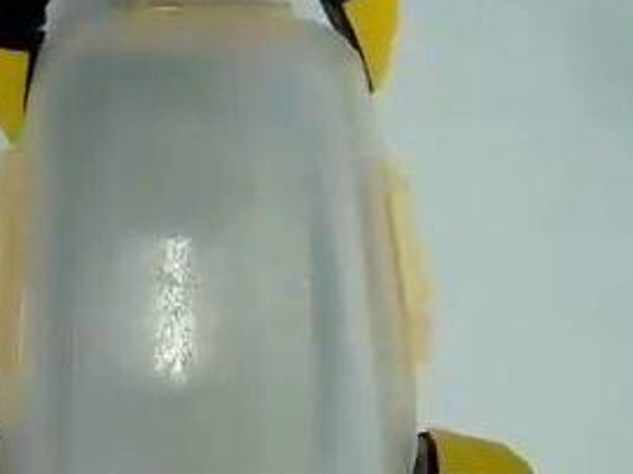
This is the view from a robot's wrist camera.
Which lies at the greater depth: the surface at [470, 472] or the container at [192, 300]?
the container at [192, 300]

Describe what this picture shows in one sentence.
A blurry close-up shows a translucent, rounded object with a bright reflection on it, with yellow and black gripper parts around its edges and a plain pale surface behind.

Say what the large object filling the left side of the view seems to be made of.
It seems to be made of translucent plastic.

